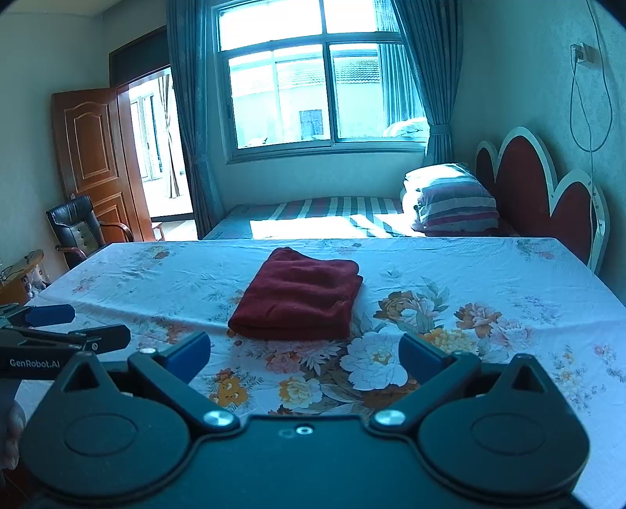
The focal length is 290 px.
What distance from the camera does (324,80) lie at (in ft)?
6.56

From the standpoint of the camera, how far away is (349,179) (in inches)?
87.86

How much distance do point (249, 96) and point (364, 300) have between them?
7.444 ft

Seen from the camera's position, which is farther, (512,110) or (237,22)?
(237,22)

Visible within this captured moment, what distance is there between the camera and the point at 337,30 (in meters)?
1.75

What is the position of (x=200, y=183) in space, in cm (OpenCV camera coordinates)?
(-86.5, -68.1, 224.1)

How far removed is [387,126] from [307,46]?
0.94 m

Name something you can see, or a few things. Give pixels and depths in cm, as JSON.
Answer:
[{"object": "wooden door", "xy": [94, 153], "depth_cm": 201.2}, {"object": "black chair", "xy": [76, 227], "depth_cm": 177.9}]

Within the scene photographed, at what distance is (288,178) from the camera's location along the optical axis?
7.536 feet

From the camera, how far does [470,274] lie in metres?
0.64

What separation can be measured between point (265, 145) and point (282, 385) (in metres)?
2.19

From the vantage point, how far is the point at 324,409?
0.39 metres

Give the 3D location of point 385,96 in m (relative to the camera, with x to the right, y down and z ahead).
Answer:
(0.641, -1.351, 1.986)

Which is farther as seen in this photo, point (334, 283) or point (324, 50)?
point (324, 50)

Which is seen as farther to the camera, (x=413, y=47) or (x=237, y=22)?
(x=237, y=22)

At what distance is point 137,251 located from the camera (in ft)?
3.16

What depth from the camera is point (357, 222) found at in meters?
1.79

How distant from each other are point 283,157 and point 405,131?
1029 millimetres
